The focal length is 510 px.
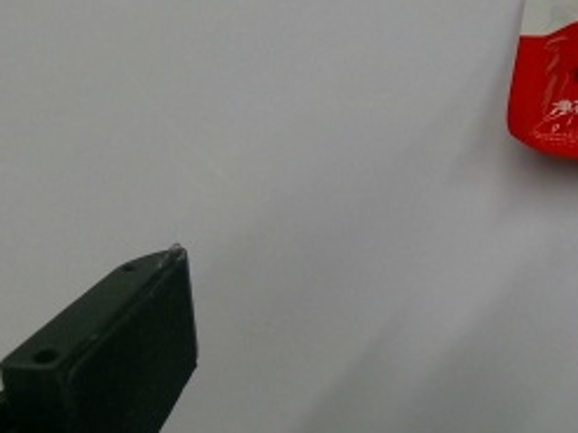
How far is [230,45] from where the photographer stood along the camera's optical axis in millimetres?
242

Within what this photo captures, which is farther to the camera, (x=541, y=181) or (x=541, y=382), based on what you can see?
(x=541, y=181)

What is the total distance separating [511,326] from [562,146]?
54mm

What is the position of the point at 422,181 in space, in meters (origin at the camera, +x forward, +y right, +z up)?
(0.167, 0.045, 0.012)

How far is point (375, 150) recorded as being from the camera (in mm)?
180

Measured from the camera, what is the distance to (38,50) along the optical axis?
0.947ft

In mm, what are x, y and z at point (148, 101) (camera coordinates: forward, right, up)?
(236, -60, 50)

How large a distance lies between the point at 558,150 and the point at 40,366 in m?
0.135

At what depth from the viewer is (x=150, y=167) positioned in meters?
0.211

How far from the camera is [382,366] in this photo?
13.6cm

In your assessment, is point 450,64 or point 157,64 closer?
point 450,64

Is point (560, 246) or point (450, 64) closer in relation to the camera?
point (560, 246)

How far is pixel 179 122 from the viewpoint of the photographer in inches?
8.72

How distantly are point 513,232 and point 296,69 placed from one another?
0.386 ft

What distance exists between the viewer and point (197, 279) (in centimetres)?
17.3

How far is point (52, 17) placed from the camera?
0.996ft

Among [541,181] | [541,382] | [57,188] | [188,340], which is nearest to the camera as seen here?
[188,340]

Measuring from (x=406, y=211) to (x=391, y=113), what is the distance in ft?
0.147

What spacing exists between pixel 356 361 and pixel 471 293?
0.125ft

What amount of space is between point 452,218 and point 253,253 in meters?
0.066

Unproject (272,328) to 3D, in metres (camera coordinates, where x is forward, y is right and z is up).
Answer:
(0.154, -0.004, -0.034)

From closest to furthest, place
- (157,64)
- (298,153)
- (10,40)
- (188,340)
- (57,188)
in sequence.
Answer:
(188,340) → (298,153) → (57,188) → (157,64) → (10,40)

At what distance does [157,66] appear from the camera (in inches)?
9.79
